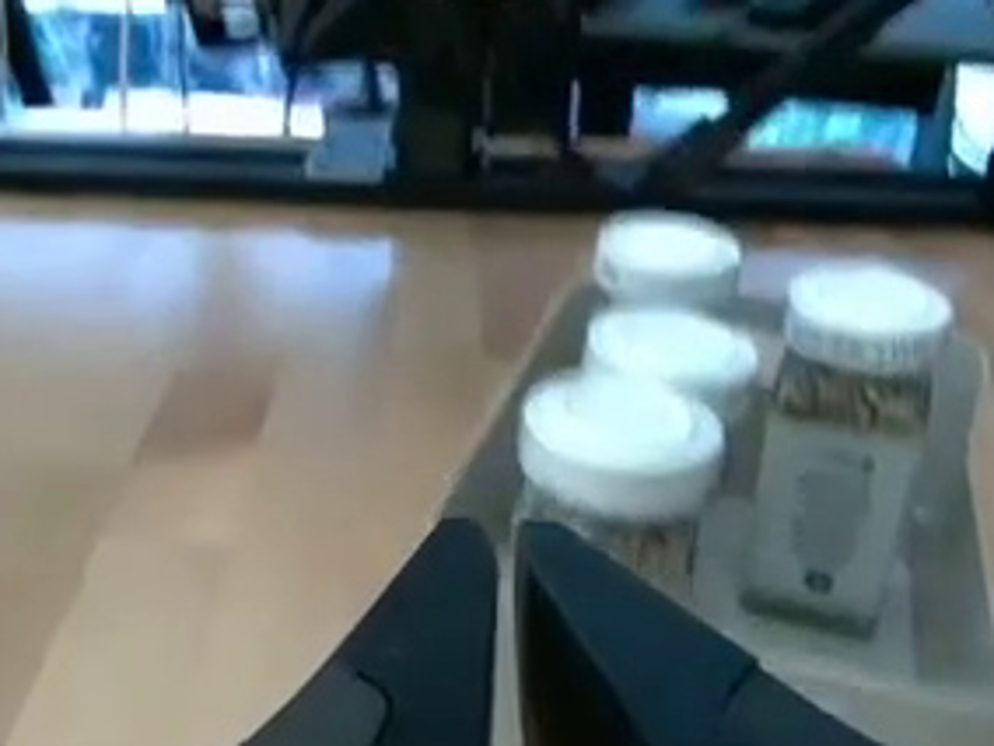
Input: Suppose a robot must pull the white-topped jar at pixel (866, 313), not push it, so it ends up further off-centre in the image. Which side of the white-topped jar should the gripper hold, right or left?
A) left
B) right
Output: B
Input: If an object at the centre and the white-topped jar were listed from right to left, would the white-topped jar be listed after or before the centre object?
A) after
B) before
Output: B
